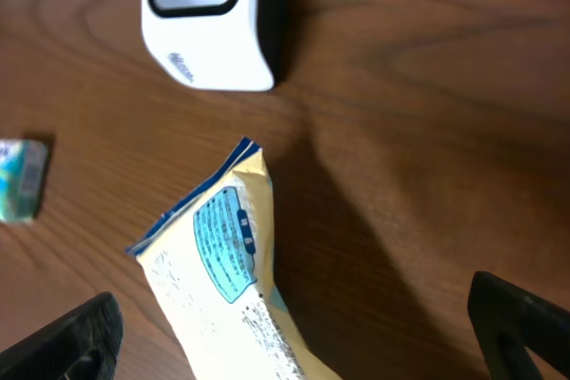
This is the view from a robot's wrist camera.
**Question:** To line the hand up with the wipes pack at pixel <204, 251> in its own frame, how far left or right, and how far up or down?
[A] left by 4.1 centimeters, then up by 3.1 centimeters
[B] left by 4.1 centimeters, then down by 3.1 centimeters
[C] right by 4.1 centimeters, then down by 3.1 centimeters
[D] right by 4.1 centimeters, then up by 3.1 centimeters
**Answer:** [B] left by 4.1 centimeters, then down by 3.1 centimeters

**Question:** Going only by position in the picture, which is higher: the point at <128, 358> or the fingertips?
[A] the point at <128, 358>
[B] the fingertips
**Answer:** [B] the fingertips

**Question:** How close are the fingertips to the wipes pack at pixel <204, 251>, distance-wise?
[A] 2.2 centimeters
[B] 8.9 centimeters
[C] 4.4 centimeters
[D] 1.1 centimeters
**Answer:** [B] 8.9 centimeters

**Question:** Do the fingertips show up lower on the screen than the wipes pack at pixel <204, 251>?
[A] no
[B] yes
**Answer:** [B] yes

